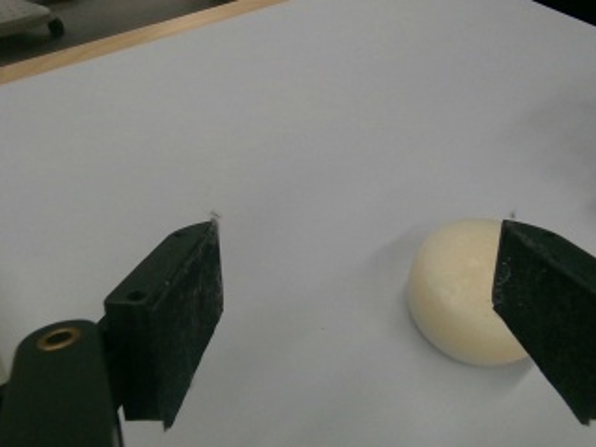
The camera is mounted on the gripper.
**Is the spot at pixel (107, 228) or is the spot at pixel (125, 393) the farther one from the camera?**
the spot at pixel (107, 228)

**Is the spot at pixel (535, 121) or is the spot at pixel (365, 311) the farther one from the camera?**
the spot at pixel (535, 121)

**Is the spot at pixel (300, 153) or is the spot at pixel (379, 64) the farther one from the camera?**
the spot at pixel (379, 64)

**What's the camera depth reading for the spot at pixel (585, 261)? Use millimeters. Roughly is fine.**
about 76 mm

